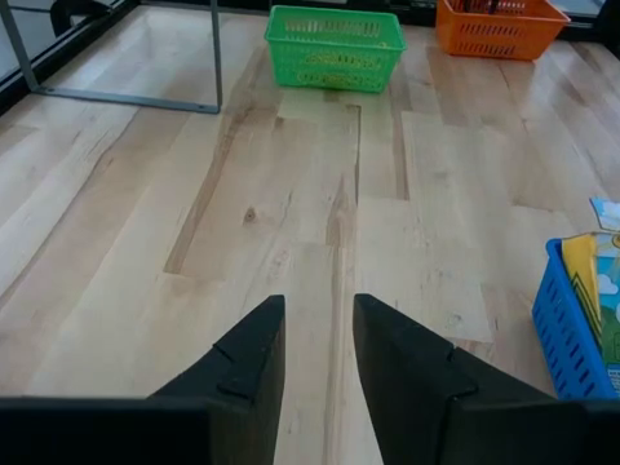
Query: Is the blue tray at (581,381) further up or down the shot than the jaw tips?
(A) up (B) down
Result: B
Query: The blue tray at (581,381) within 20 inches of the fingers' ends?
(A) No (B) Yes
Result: B
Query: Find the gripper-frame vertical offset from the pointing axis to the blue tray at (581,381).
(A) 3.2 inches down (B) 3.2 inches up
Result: A
